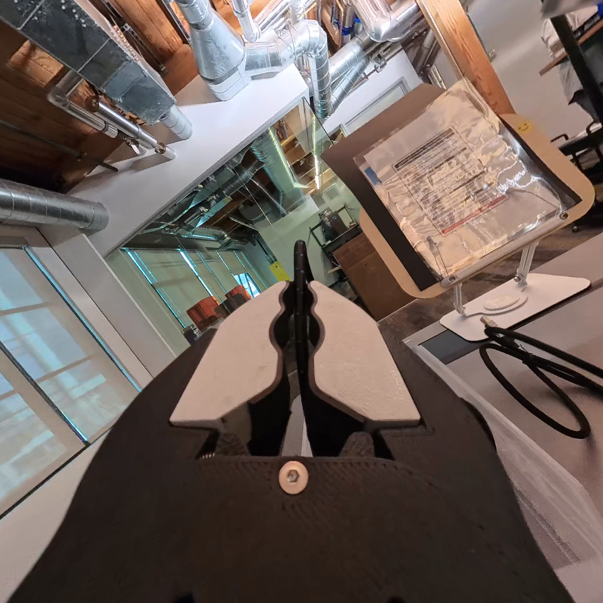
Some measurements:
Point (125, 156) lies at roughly 2.72m from the camera.
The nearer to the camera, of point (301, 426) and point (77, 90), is point (301, 426).
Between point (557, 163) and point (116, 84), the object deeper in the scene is point (116, 84).
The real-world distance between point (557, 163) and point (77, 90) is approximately 3.00m.
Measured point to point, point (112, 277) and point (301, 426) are 3.19m apart.
